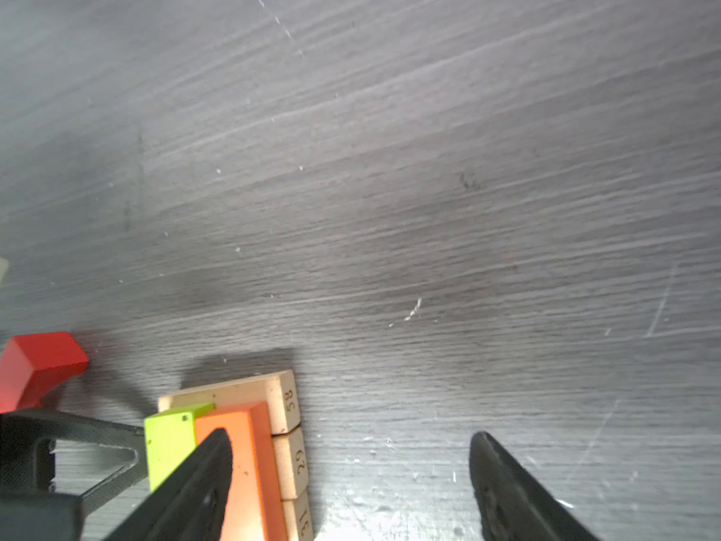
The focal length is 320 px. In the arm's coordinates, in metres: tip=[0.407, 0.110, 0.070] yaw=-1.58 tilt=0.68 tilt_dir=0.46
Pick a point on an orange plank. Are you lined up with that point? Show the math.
Orange plank: pixel (245, 470)
Spot straight below the gripper: (393, 395)
Error right in the image ≈ -0.025 m
Error up in the image ≈ -0.002 m
Image right, in the arm's axes = (cos(yaw), sin(yaw)) = (cos(-1.58), sin(-1.58)) = (-0.009, -1.000)
Image up, in the arm's axes = (-sin(yaw), cos(yaw)) = (1.000, -0.009)
Move = error right × image right + error up × image up = -0.025 × (-0.009, -1.000) + (-0.002) × (1.000, -0.009) = (-0.002, 0.025) m
New position = tip + move = (0.407, 0.110) + (-0.002, 0.025) = (0.405, 0.135) m
Distance to move = √((-0.002)² + 0.025²) = 0.025 m
Lined up (within 0.02 m)? 0.025 ≥ 0.02, so no
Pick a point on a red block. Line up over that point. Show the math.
Red block: pixel (31, 373)
Spot straight below the gripper: (393, 395)
Error right in the image ≈ -0.204 m
Error up in the image ≈ 0.005 m
Image right, in the arm's axes = (cos(yaw), sin(yaw)) = (cos(-1.58), sin(-1.58)) = (-0.009, -1.000)
Image up, in the arm's axes = (-sin(yaw), cos(yaw)) = (1.000, -0.009)
Move = error right × image right + error up × image up = -0.204 × (-0.009, -1.000) + 0.005 × (1.000, -0.009) = (0.007, 0.204) m
New position = tip + move = (0.407, 0.110) + (0.007, 0.204) = (0.414, 0.314) m
Distance to move = √(0.007² + 0.204²) = 0.204 m
Lined up to begin with (within 0.02 m)? 0.204 ≥ 0.02, so no
